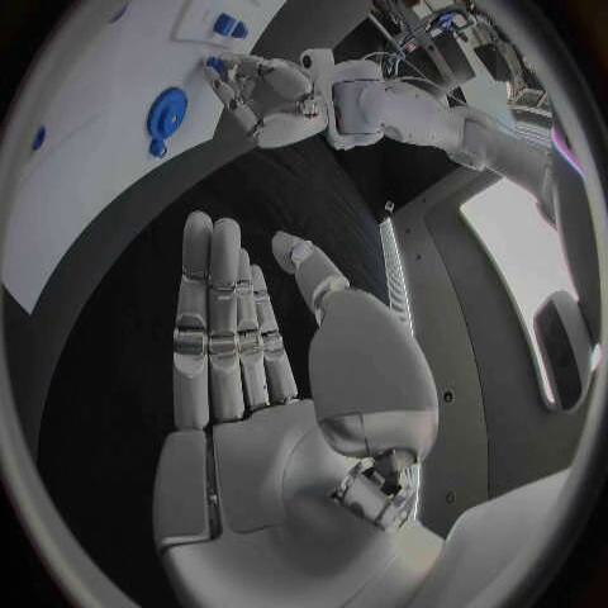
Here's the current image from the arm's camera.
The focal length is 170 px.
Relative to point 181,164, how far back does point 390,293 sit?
Point 390,293 is farther by 5.6 feet.
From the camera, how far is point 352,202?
Roughly 7.0 feet from the viewpoint.
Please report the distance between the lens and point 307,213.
I'd estimate 4.2 feet.
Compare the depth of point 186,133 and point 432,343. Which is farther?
Point 432,343 is farther.
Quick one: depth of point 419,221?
Roughly 6.7 feet.
